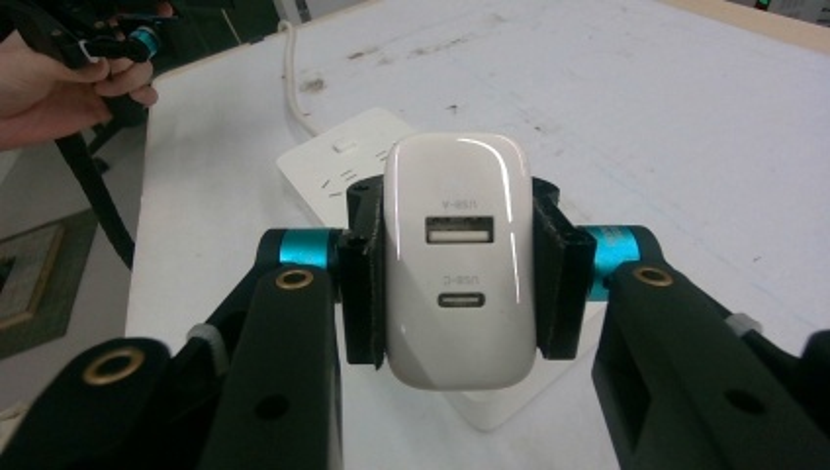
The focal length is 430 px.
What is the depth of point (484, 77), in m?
0.37
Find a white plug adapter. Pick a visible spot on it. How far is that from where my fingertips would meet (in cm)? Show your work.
Where the fingertips would meet: at (447, 267), depth ≈ 11.2 cm
White plug adapter: at (457, 179), depth ≈ 10.1 cm
Ahead = object depth - fingertip depth = 10.1 - 11.2 = -1.1 cm
Right of the fingertips ≈ 0.1 cm
Down from the fingertips ≈ -2.2 cm
Distance = sqrt(ahead^2 + right^2 + down^2) = sqrt((-1.1)^2 + 0.1^2 + (-2.2)^2) = 2.5 cm
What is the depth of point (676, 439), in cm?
5.6
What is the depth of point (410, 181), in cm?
10.1
